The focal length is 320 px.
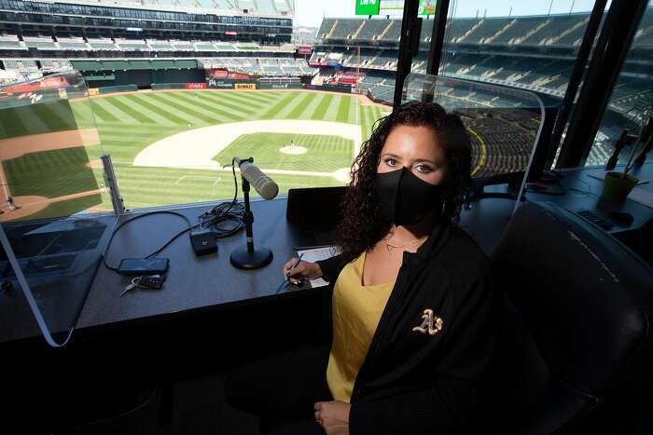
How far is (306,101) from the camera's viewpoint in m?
18.5

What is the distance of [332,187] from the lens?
1872 mm

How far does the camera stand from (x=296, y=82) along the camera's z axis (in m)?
22.0

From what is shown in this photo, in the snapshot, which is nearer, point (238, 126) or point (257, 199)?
point (257, 199)

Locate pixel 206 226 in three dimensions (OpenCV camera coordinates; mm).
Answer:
(-699, 54, 1864)

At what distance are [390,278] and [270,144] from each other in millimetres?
10843

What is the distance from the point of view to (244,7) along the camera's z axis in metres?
10.8

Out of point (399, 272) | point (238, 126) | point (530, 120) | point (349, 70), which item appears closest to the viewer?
point (399, 272)

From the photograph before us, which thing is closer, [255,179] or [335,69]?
[255,179]

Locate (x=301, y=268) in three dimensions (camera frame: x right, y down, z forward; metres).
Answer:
(-0.11, 0.22, 1.40)

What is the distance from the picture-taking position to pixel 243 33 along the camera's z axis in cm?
1666

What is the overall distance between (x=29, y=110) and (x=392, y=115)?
52.6 inches

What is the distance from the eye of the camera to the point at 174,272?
1476 mm

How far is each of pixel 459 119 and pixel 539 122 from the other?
4.00 feet

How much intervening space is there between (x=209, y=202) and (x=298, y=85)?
2163 cm

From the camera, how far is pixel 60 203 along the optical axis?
148 centimetres

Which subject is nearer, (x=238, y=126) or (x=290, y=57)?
(x=238, y=126)

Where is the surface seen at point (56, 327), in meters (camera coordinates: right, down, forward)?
(-0.92, 0.37, 1.09)

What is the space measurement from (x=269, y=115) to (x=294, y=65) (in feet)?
35.0

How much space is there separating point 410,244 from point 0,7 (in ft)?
22.0

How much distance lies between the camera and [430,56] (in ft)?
9.09

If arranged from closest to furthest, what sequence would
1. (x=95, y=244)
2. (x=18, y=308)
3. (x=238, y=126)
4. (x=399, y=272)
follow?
(x=399, y=272), (x=18, y=308), (x=95, y=244), (x=238, y=126)

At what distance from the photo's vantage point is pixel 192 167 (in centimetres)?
895
